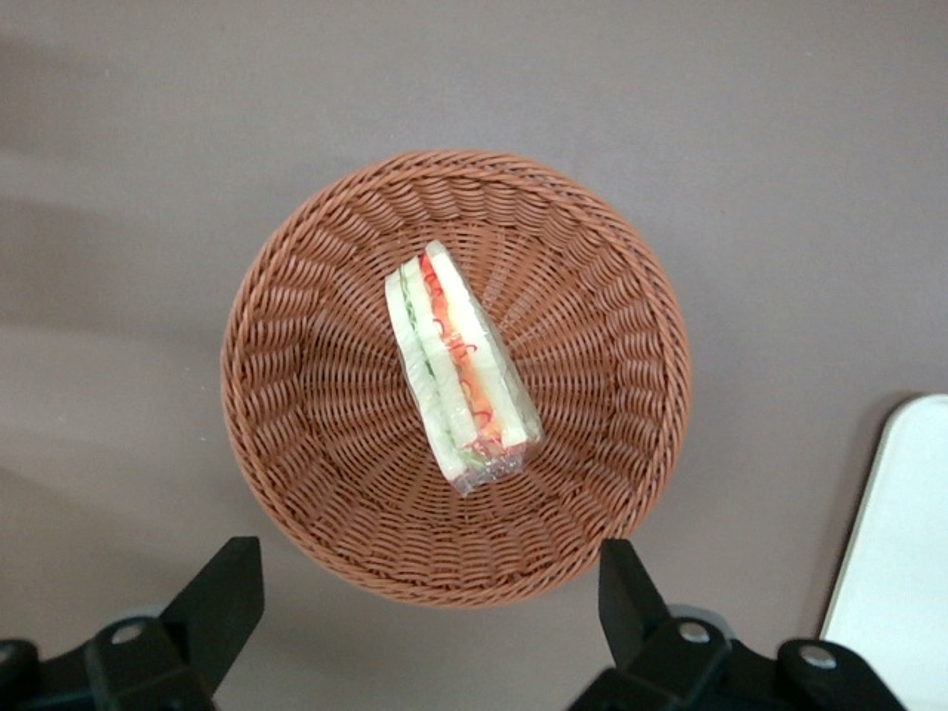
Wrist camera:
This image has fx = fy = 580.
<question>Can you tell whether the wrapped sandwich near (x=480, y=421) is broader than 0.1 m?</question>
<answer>No</answer>
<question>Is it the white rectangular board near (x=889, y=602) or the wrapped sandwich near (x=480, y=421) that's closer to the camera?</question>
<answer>The wrapped sandwich</answer>
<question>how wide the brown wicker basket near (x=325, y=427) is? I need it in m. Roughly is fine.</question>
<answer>0.29 m</answer>
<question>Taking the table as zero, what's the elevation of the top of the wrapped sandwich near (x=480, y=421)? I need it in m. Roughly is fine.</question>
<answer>0.13 m</answer>
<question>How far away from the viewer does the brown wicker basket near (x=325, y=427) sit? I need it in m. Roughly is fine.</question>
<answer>0.41 m</answer>
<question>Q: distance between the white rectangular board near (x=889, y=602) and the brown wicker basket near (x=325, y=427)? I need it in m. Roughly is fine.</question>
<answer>0.45 m</answer>
